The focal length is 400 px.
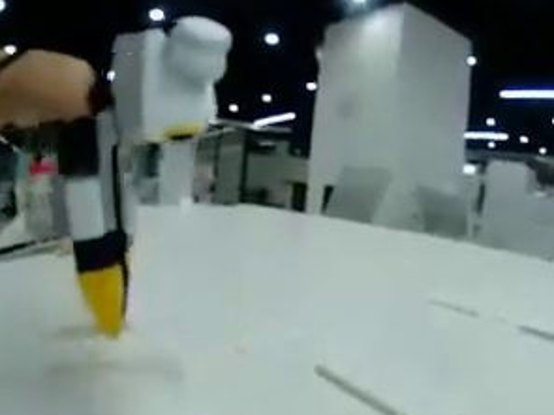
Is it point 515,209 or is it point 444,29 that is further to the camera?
point 444,29

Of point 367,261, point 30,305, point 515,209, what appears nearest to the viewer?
point 30,305

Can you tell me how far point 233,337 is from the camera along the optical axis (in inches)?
12.91

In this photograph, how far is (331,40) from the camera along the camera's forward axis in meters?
3.79

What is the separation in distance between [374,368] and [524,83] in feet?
18.10

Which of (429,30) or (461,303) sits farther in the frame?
(429,30)

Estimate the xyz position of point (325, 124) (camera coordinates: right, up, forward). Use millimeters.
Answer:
(455, 812, 3789)

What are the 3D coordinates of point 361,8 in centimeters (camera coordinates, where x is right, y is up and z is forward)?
(71.1, 194.2, 340.1)

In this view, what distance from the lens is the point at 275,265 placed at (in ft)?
2.06

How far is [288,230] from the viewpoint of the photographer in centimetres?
112.8

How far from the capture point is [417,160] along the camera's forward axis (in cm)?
318.9

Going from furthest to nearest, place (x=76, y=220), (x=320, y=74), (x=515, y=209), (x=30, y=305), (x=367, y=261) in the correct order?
(x=320, y=74) > (x=515, y=209) > (x=367, y=261) > (x=30, y=305) > (x=76, y=220)

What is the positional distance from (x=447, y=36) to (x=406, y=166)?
1.43 metres

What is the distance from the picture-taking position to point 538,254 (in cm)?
93.4

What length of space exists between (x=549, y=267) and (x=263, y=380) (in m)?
0.81

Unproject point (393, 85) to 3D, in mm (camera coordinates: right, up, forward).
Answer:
(914, 1030, 3053)

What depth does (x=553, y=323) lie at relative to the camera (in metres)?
0.35

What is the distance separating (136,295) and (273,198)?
209.70 inches

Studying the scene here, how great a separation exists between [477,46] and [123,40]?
185.10 inches

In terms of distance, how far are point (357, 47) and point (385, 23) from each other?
0.39 meters

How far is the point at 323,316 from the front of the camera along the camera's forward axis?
1.287 feet

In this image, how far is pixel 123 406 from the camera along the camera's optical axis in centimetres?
20.3
